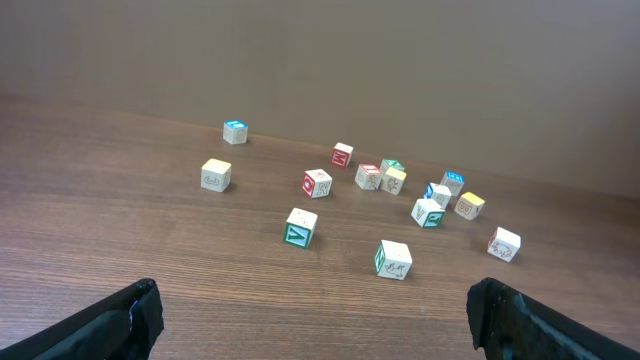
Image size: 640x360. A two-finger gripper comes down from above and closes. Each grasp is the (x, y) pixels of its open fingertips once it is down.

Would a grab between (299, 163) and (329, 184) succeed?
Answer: No

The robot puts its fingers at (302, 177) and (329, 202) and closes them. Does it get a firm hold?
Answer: Yes

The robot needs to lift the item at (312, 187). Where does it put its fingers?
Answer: [[302, 177], [332, 201]]

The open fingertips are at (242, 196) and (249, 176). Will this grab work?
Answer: No

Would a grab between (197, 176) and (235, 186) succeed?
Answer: Yes

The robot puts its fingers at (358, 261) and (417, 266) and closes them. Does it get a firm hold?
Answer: Yes

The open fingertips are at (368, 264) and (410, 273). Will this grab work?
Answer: Yes

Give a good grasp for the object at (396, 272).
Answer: [[366, 262], [411, 270]]

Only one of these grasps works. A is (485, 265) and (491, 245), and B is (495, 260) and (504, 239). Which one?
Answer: B

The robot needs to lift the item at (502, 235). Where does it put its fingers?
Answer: [[480, 239], [519, 258]]

